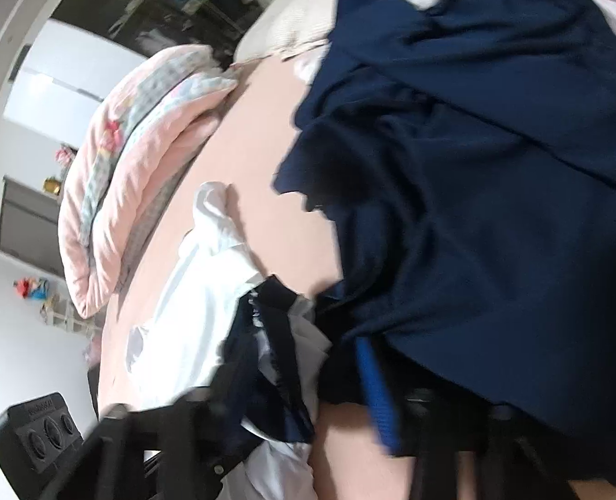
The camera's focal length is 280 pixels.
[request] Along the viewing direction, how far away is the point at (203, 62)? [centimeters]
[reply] 59.6cm
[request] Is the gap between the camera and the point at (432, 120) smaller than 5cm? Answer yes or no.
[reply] no
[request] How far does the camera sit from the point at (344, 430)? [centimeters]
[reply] 12.1cm
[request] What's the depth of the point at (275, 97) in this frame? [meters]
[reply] 0.408m
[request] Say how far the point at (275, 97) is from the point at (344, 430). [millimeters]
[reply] 450mm
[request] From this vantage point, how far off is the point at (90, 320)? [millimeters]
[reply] 2088mm
